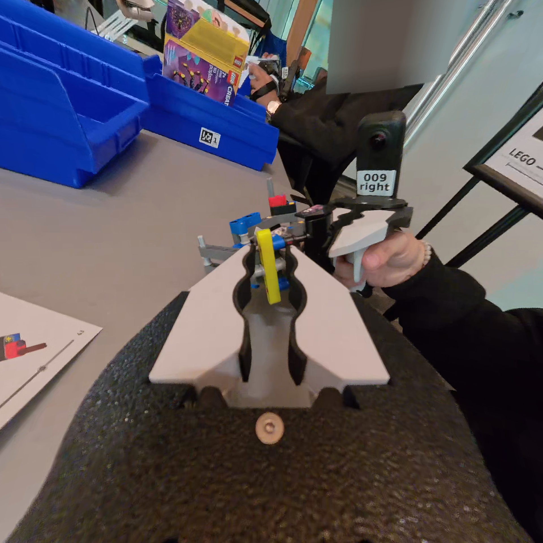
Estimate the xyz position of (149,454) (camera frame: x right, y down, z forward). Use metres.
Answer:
(-0.025, 0.037, 0.046)

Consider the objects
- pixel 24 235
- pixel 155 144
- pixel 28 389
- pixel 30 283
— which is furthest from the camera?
pixel 155 144

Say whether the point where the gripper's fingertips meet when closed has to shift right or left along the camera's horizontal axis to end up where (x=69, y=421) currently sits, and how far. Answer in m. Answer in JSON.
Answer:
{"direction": "left", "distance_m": 0.106}

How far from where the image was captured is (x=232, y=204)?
0.341 meters

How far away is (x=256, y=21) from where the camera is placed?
1876mm

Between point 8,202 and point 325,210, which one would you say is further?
point 8,202

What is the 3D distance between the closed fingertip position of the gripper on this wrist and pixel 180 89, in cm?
45.1

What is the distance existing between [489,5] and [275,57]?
135.66 inches

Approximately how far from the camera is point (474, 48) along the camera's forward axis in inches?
97.02

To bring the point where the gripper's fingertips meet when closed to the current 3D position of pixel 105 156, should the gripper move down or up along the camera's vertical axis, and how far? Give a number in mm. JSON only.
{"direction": "up", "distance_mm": 108}

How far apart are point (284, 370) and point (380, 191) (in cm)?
22.3

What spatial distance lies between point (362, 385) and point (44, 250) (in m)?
0.237

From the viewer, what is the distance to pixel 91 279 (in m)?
0.176

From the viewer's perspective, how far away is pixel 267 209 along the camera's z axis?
37.5 cm

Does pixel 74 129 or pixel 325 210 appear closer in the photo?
pixel 325 210

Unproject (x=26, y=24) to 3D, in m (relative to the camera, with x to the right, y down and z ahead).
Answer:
(-0.300, -0.302, 0.279)

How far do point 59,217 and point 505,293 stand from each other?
279.3 centimetres

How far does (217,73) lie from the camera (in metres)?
0.446

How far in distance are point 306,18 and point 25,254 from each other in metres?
3.901

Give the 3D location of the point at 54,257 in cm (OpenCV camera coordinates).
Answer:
(-16.9, -1.1, 17.7)

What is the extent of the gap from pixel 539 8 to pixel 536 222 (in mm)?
2072

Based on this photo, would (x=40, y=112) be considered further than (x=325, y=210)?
Yes

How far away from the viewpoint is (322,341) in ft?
0.245

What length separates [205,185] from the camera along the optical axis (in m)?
0.350

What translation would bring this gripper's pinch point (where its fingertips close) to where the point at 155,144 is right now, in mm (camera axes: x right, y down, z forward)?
(-191, -194, 222)

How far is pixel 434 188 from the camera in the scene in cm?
270.4

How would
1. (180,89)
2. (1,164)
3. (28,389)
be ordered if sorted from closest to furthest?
1. (28,389)
2. (1,164)
3. (180,89)
